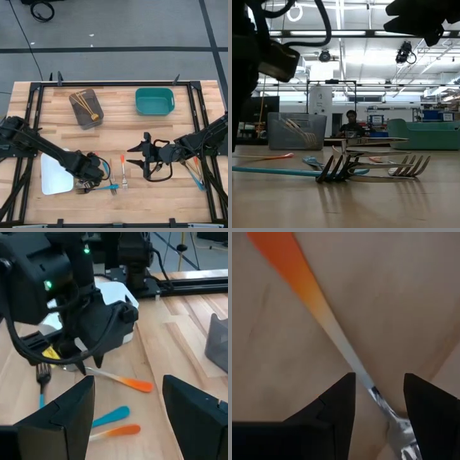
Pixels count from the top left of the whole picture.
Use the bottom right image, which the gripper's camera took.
end effector line-up move for the orange-handled fork at pixel (x=296, y=270)	Left: 4.6 cm, up: 5.7 cm.
end effector to the orange-handled fork at pixel (x=296, y=270) axial	1.9 cm.
